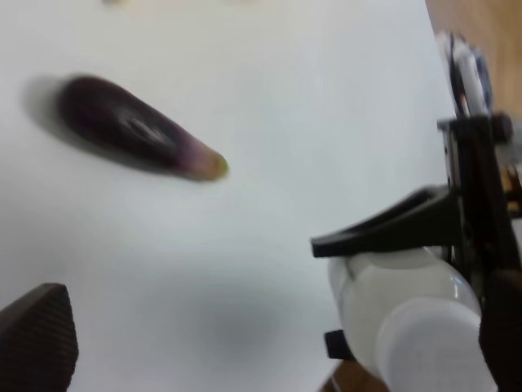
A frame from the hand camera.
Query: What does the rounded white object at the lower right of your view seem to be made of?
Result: Smooth white plastic
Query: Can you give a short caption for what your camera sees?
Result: A dark purple eggplant near black robot parts
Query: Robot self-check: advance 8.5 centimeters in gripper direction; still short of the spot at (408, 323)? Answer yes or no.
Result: no
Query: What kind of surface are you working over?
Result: I'm working over a smooth, plain white surface, like a tabletop.
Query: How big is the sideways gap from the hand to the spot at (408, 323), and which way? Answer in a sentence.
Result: The horizontal offset in the image from the tool tip to the spot at (408, 323) is 4.9 centimeters to the right.
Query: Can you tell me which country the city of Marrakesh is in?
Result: Marrakesh is in Morocco.
